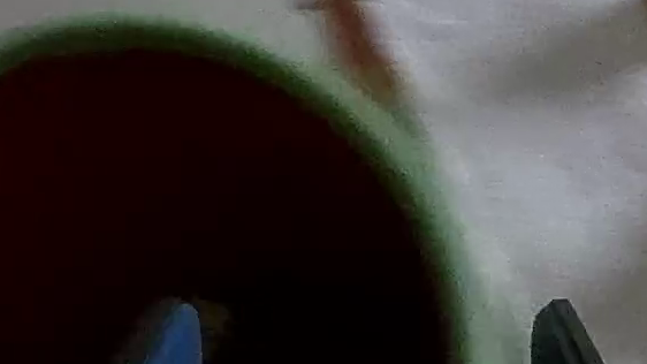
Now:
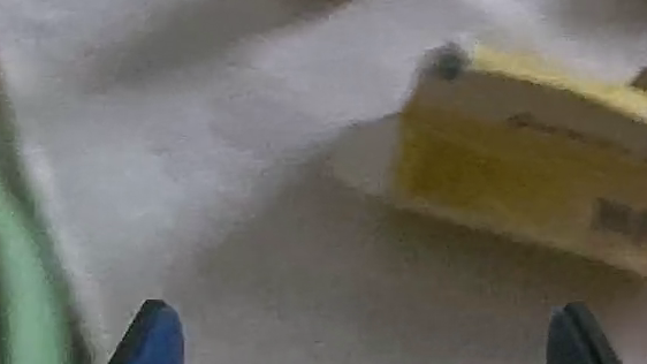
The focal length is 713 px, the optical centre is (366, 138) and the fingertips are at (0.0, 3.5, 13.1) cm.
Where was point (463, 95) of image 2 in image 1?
out of view
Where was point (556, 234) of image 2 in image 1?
out of view
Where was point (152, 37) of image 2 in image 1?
[538, 56]
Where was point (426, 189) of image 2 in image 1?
out of view
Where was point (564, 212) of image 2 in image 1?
out of view
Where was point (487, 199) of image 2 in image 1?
out of view
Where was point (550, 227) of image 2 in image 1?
out of view
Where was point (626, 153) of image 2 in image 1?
out of view
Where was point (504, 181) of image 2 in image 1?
out of view
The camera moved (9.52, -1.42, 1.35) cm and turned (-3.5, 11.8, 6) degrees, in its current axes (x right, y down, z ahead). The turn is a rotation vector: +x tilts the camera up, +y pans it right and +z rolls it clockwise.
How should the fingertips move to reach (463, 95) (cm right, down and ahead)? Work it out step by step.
Same point in image 1: out of view, so can't triangulate
Estimated depth ≈ 22.4 cm
Right of the camera = (x − centre x) × depth ÷ focal length = (463 − 366) × 22.4 ÷ 713 = 3.0 cm
Down from the camera = (y − centre y) × depth ÷ focal length = (95 − 138) × 22.4 ÷ 713 = -1.4 cm
From the fingertips = (right, down, depth) − fingertips = (3.0, -1.4, 22.4) − (0.0, 3.5, 13.1) = (3.0, -4.9, 9.3) cm
Between the fingers? no
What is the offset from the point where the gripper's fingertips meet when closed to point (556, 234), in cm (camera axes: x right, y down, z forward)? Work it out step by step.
Same point in image 1: out of view, so can't triangulate
Estimated depth ≈ 23.7 cm
Right of the camera ≈ 6.5 cm
Down from the camera ≈ 3.3 cm
From the fingertips = (right, down, depth) − fingertips = (6.5, 3.3, 23.7) − (0.0, 3.5, 13.1) = (6.5, -0.2, 10.6) cm
Between the fingers? no
